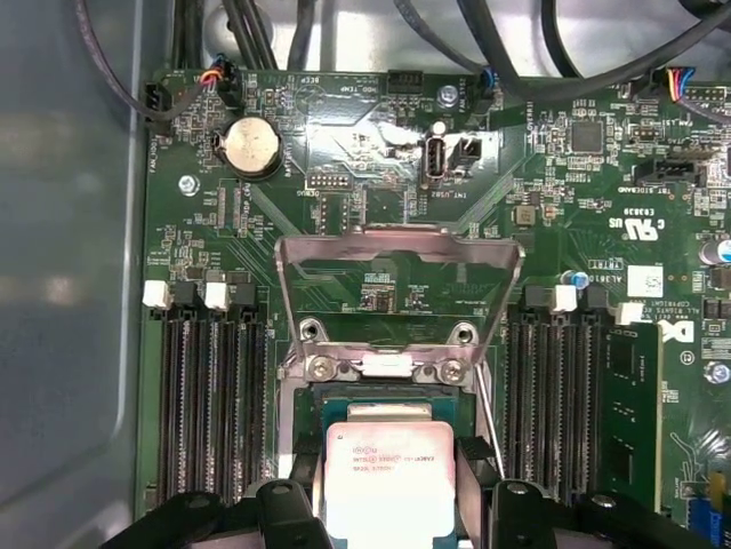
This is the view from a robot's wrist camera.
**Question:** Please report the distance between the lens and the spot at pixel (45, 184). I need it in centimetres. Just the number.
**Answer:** 12.1

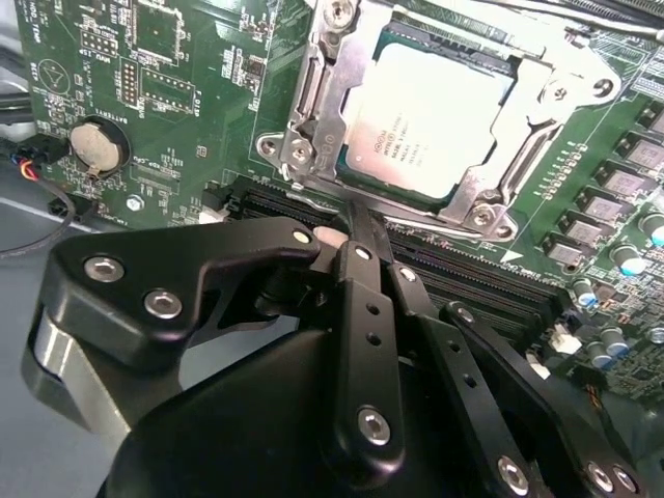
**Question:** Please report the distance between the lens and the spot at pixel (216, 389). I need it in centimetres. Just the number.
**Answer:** 6.5

